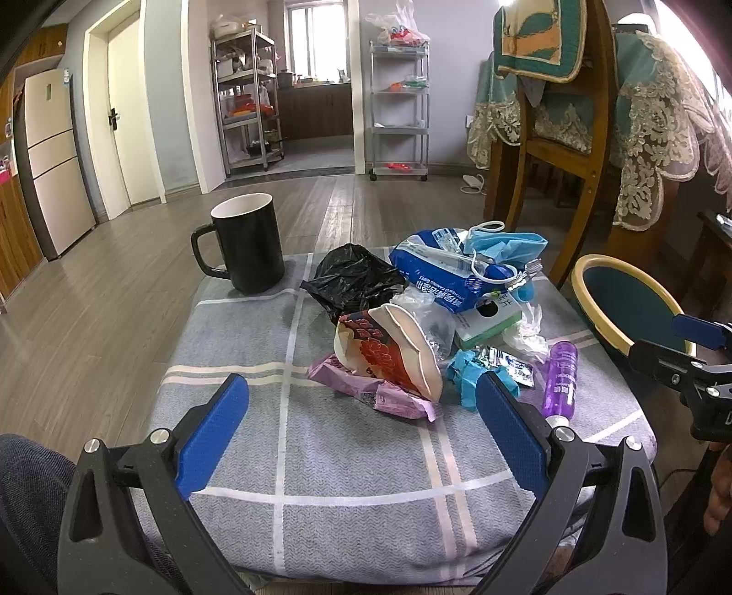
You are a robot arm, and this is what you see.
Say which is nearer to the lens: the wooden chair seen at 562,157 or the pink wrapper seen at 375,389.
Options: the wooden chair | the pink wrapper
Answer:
the pink wrapper
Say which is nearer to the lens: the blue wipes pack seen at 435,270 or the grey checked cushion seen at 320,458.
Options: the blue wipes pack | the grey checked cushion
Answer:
the grey checked cushion
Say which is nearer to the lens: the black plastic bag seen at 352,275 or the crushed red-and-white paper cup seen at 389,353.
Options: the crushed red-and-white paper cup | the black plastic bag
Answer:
the crushed red-and-white paper cup
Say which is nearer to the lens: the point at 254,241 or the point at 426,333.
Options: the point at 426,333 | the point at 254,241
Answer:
the point at 426,333
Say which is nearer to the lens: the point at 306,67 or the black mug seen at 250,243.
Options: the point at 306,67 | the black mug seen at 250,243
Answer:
the black mug seen at 250,243
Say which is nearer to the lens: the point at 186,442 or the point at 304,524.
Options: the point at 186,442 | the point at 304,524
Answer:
the point at 186,442
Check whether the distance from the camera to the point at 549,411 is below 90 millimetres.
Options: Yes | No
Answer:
No
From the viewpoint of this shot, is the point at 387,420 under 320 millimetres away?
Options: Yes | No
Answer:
Yes
